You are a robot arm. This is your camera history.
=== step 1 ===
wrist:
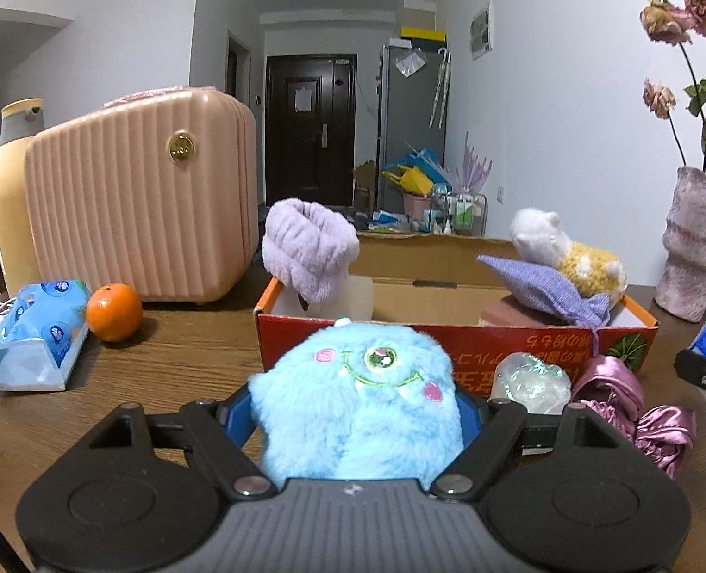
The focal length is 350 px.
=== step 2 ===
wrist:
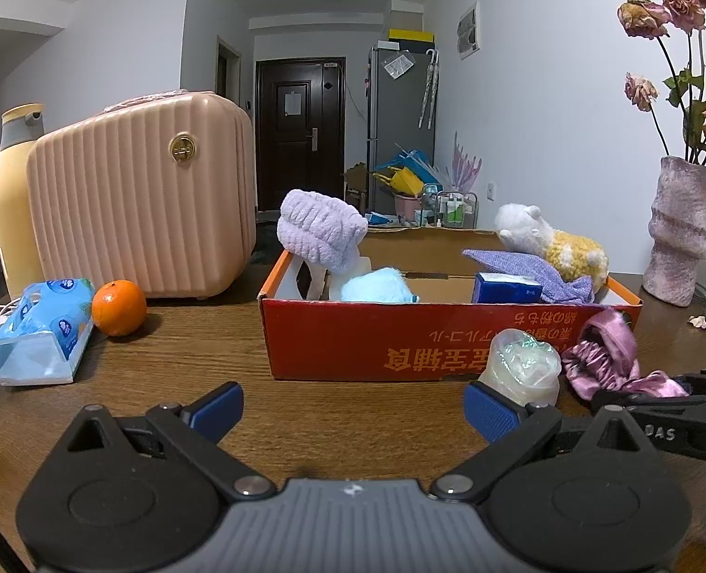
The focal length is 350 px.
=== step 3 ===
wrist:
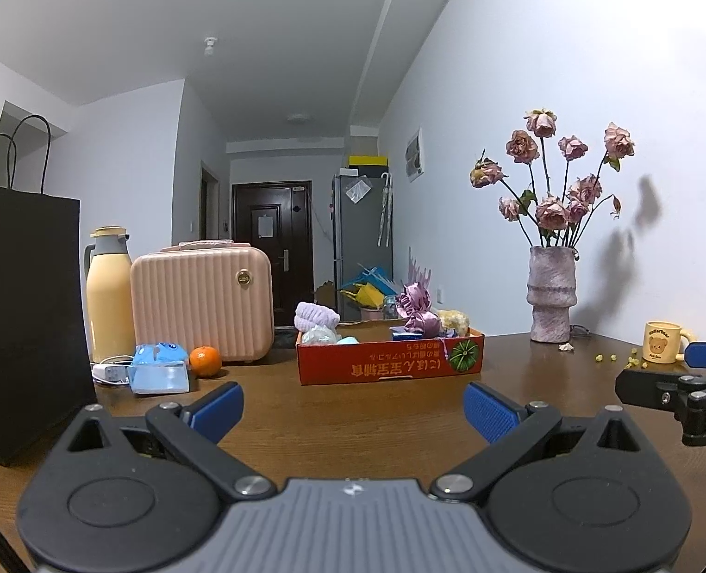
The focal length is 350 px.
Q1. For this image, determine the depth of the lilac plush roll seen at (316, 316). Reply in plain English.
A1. Around 64.4 centimetres.

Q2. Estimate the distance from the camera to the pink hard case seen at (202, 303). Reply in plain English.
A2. It's 64.7 centimetres away.

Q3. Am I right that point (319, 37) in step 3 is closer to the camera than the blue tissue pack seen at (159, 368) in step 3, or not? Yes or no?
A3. no

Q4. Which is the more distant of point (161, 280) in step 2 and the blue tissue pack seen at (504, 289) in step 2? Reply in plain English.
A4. Point (161, 280) in step 2 is the more distant one.

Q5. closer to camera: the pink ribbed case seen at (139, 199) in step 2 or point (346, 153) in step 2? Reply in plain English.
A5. That's the pink ribbed case seen at (139, 199) in step 2.

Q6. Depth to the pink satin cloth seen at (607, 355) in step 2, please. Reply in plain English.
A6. Looks like 19.8 centimetres.

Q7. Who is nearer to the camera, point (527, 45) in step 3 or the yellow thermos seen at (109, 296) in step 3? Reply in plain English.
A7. The yellow thermos seen at (109, 296) in step 3 is nearer the lens.

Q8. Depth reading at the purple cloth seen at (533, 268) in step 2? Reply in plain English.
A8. Somewhere near 29.2 centimetres.

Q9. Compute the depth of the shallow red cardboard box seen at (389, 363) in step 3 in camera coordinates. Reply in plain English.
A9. Looks like 56.9 centimetres.

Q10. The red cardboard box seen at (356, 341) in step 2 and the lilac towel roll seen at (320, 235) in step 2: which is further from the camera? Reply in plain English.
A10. The lilac towel roll is further away.

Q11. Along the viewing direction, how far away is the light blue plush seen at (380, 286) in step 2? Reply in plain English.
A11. I'd estimate 27.6 centimetres.

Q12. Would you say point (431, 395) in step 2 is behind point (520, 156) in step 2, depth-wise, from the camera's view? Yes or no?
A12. no

